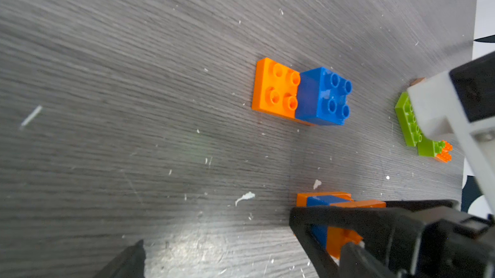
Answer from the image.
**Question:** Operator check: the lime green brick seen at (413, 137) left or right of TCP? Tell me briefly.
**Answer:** Going by the photo, right.

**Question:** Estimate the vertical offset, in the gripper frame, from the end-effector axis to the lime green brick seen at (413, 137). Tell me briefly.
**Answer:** Go 3.6 cm down.

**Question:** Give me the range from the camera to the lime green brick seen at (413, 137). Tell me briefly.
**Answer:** 28.1 cm.

